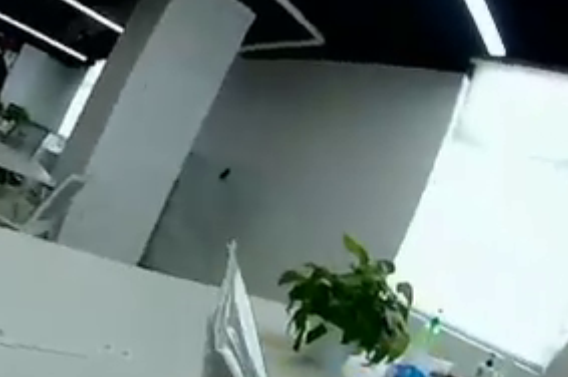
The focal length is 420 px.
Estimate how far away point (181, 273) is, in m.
3.987
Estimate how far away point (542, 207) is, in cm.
209.3
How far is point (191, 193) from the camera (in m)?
4.297
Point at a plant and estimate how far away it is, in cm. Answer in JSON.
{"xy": [354, 301], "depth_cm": 104.3}
